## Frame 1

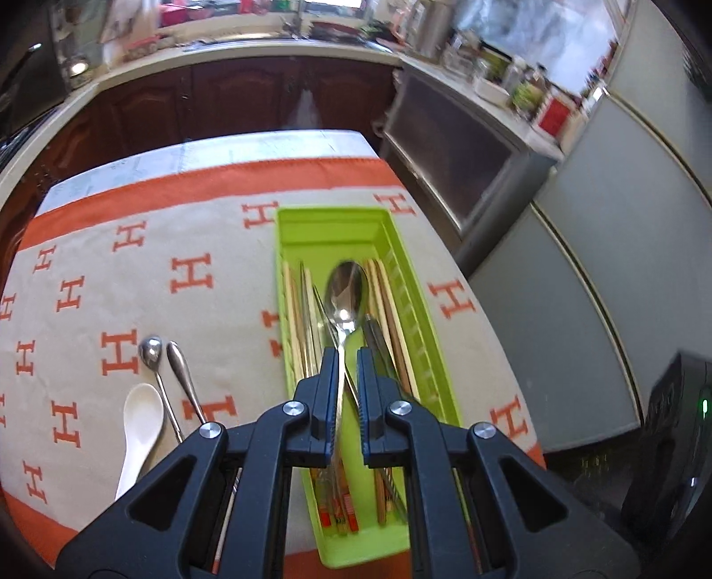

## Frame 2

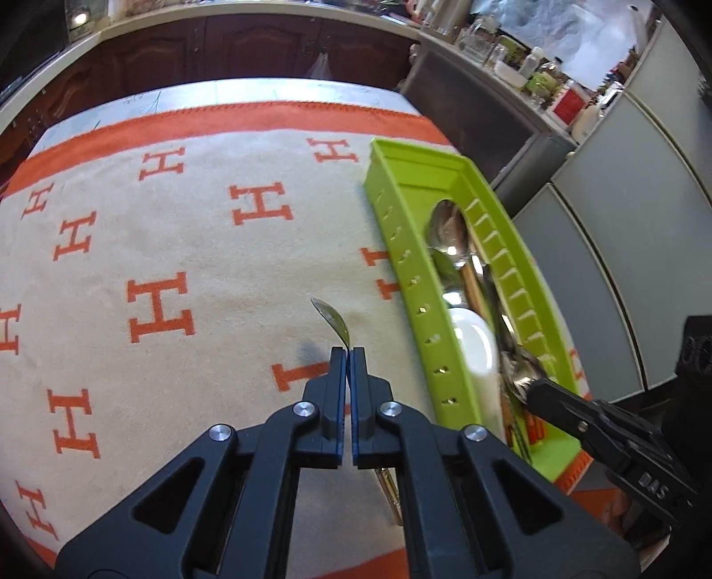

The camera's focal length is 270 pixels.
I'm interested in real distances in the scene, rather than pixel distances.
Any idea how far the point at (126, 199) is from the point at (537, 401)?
32.5 centimetres.

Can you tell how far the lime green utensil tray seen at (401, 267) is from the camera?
19.5 centimetres.

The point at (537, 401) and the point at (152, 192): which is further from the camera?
The point at (152, 192).

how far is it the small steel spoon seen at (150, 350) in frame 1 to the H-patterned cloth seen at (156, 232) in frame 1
14.8 centimetres.

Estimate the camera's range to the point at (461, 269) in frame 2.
21.0 centimetres.

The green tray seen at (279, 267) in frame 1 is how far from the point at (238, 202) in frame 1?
15.4 centimetres.

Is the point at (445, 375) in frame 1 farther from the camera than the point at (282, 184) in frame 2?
No.

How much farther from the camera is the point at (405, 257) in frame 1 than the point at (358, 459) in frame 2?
18.2 centimetres.

